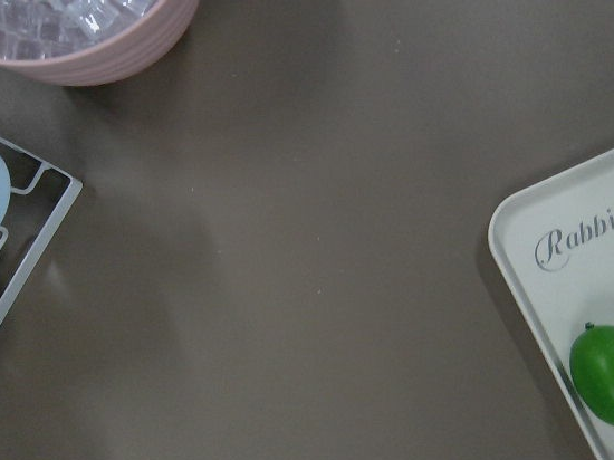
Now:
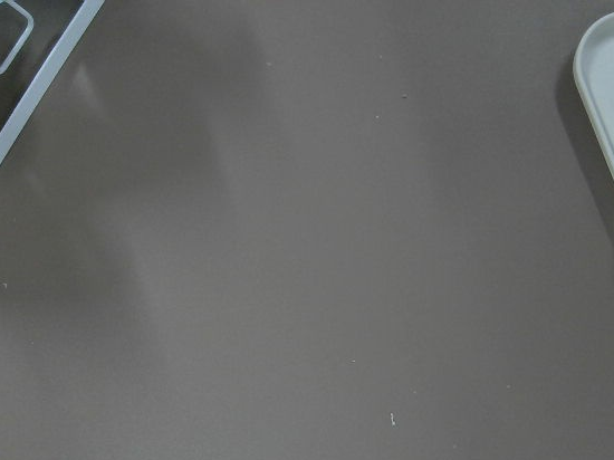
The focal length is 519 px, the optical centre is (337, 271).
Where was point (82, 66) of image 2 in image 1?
[53, 263]
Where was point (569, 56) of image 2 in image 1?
[486, 226]
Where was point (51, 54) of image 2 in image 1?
[26, 255]
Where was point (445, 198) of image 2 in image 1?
[385, 362]
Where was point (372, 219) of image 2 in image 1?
[320, 386]
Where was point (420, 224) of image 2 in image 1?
[364, 388]
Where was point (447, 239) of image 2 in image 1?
[389, 400]
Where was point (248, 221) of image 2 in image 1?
[208, 395]
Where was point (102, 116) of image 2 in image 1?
[73, 307]
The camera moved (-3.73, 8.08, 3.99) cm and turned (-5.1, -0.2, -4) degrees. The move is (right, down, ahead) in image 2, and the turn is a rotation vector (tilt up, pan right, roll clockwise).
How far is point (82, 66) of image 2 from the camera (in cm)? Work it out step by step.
Same point in image 1: (53, 263)
Lens distortion: small
Without the rotation = (53, 263) rotated by (5.1, 0.2, 4) degrees = (56, 197)
Disparity in y = 197 - 66 = 131 px
Pixels from centre = 197 - 271 = -74 px
Depth = (focal length × move down - pixels from centre × move ahead) / disparity = (519 × 8.08 - (-74) × 3.99) / 131 = (4193.52 - (-295.26)) / 131 = 4488.78 / 131 = 34.3 cm
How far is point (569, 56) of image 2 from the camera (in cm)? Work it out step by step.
Same point in image 1: (486, 226)
Lens distortion: small
Without the rotation = (486, 226) rotated by (5.1, 0.2, 4) degrees = (494, 190)
Disparity in y = 190 - 56 = 134 px
Pixels from centre = 190 - 271 = -81 px
Depth = (focal length × move down - pixels from centre × move ahead) / disparity = (519 × 8.08 - (-81) × 3.99) / 134 = (4193.52 - (-323.19)) / 134 = 4516.71 / 134 = 33.7 cm
